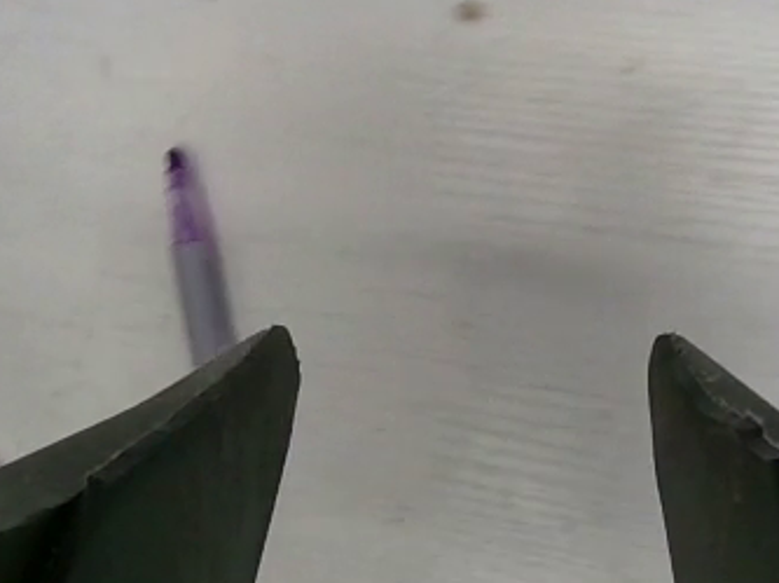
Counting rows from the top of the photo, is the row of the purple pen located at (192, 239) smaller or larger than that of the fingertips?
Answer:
The row number is smaller for the purple pen located at (192, 239).
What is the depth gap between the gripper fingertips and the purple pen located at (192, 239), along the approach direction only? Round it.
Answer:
Around 7 centimetres forward.
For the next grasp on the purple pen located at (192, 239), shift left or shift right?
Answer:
Left!
